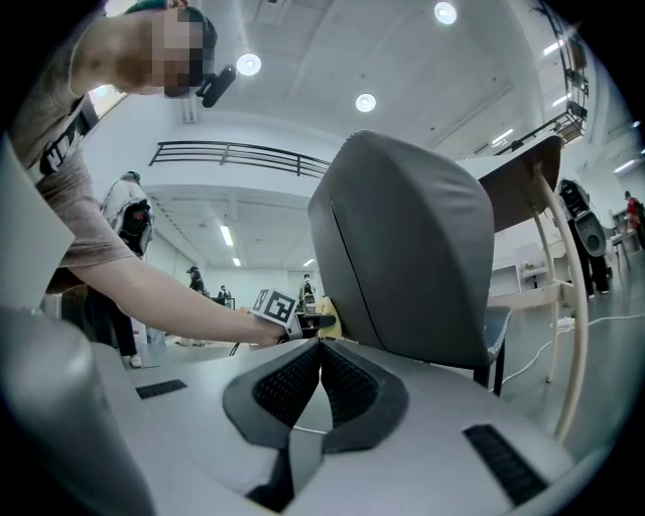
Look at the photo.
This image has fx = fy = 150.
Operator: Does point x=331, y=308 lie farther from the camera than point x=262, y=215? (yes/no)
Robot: No.
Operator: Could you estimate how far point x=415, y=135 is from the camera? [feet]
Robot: 14.3 ft.
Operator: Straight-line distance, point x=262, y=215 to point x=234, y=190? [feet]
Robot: 3.8 ft.
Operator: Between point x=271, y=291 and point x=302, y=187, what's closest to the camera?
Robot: Point x=271, y=291.
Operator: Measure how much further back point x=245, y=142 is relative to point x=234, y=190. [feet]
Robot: 1.7 ft.
